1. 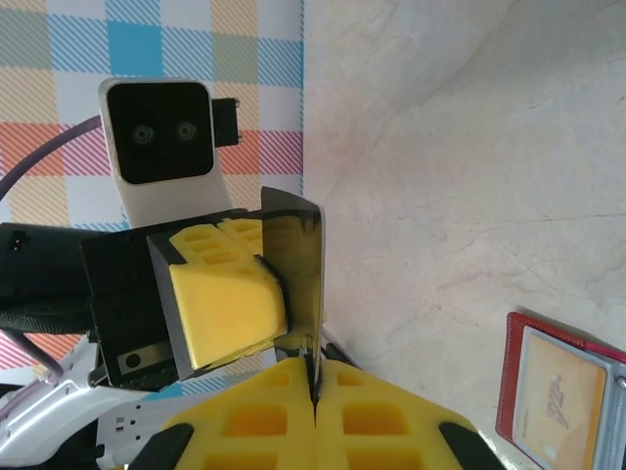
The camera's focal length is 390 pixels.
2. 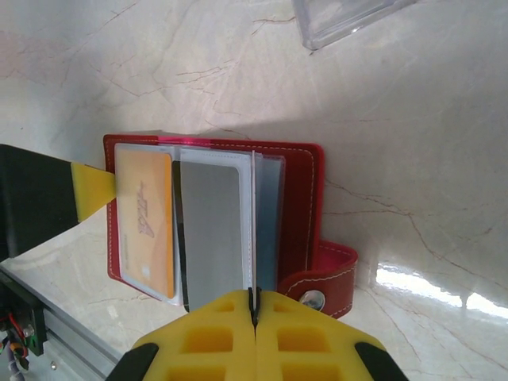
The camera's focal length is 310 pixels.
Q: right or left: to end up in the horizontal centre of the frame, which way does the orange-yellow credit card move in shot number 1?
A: left
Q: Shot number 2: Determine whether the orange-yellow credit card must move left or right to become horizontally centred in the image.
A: right
